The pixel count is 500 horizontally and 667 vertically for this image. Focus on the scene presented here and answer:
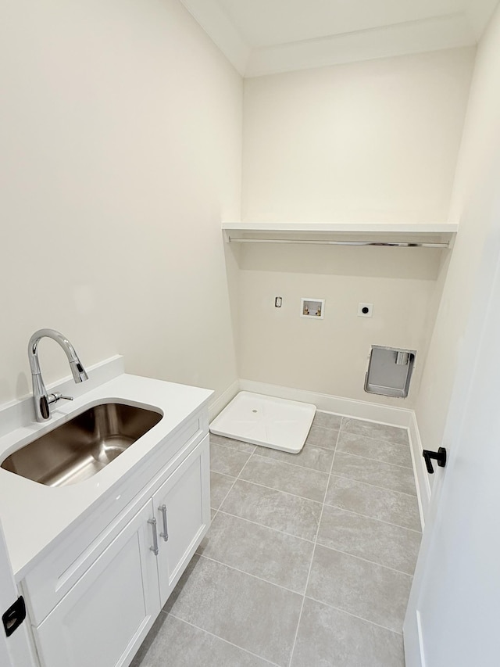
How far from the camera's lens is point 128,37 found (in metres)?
1.38

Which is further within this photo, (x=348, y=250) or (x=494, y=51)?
(x=348, y=250)

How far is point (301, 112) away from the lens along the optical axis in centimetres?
235

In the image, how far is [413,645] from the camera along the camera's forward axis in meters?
1.03

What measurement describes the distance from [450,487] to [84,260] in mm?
1481

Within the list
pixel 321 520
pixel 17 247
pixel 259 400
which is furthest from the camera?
pixel 259 400

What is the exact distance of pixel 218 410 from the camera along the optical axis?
2.73 metres

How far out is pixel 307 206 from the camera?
2.49 m

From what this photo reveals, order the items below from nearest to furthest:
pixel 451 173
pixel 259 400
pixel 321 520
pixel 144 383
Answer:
1. pixel 144 383
2. pixel 321 520
3. pixel 451 173
4. pixel 259 400

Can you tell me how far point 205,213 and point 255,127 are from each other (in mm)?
922

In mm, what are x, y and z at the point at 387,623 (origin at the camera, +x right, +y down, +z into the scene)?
(549, 1154, 1286)

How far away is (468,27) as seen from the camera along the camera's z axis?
1.84 meters

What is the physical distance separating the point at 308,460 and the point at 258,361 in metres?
1.05

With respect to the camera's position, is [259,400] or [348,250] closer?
[348,250]

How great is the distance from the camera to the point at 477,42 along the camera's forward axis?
1.90m

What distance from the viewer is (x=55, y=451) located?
119 cm

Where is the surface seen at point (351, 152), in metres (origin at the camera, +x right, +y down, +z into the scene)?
(0.72, -1.29, 2.30)

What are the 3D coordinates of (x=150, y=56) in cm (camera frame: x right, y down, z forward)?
(-46, -129, 151)

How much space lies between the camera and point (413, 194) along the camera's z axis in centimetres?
223

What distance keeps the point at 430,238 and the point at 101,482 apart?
243 cm

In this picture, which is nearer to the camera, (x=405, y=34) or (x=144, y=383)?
(x=144, y=383)

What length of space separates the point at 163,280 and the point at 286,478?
1.43 meters

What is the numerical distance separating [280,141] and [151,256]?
1.49 meters
